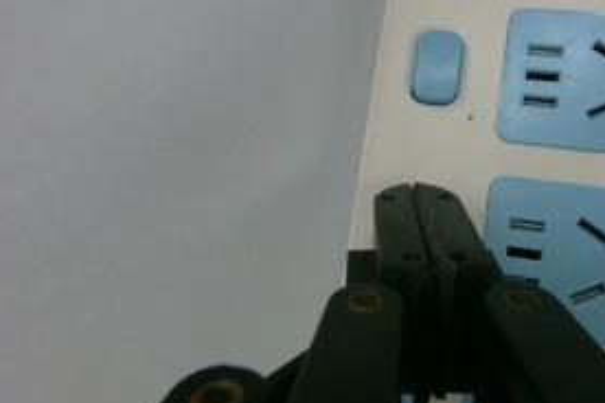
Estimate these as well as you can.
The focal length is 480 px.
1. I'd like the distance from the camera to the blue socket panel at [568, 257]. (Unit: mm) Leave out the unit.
105
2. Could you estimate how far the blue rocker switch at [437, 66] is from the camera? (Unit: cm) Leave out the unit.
11.6
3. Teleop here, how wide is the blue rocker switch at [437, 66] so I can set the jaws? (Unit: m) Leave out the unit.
0.012
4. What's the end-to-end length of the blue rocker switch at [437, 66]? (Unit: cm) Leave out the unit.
1.9
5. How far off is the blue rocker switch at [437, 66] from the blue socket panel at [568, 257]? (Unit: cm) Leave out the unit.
5.4
